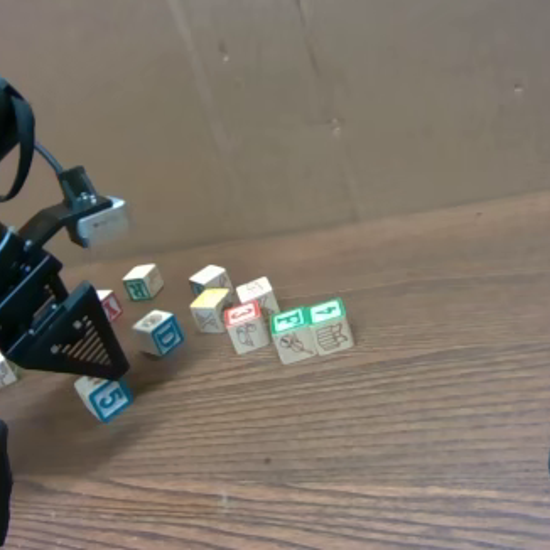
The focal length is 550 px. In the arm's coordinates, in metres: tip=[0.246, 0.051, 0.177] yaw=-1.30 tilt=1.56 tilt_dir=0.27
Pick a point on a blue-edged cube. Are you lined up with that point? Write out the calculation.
Blue-edged cube: at (157, 328)
Where the gripper would land, going straight down: below the image
Error right in the image ≈ -0.181 m
Error up in the image ≈ 0.351 m
Image right, in the arm's axes = (cos(yaw), sin(yaw)) = (cos(-1.30), sin(-1.30)) = (0.267, -0.964)
Image up, in the arm's axes = (-sin(yaw), cos(yaw)) = (0.964, 0.267)
Move = error right * image right + error up * image up = -0.181 * (0.267, -0.964) + 0.351 * (0.964, 0.267) = (0.290, 0.268) m
New position = tip + move = (0.246, 0.051) + (0.290, 0.268) = (0.536, 0.319) m
Length of the move = sqrt(0.290^2 + 0.268^2) = 0.395 m
Lined up (within 0.02 m)? 0.395 >= 0.02, so no
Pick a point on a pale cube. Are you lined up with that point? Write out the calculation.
Pale cube: at (243, 319)
Where the gripper would land, going straight down: below the image
Error right in the image ≈ -0.093 m
Error up in the image ≈ 0.323 m
Image right, in the arm's axes = (cos(yaw), sin(yaw)) = (cos(-1.30), sin(-1.30)) = (0.267, -0.964)
Image up, in the arm's axes = (-sin(yaw), cos(yaw)) = (0.964, 0.267)
Move = error right * image right + error up * image up = -0.093 * (0.267, -0.964) + 0.323 * (0.964, 0.267) = (0.287, 0.176) m
New position = tip + move = (0.246, 0.051) + (0.287, 0.176) = (0.533, 0.227) m
Length of the move = sqrt(0.287^2 + 0.176^2) = 0.337 m
Lined up (within 0.02 m)? 0.337 >= 0.02, so no
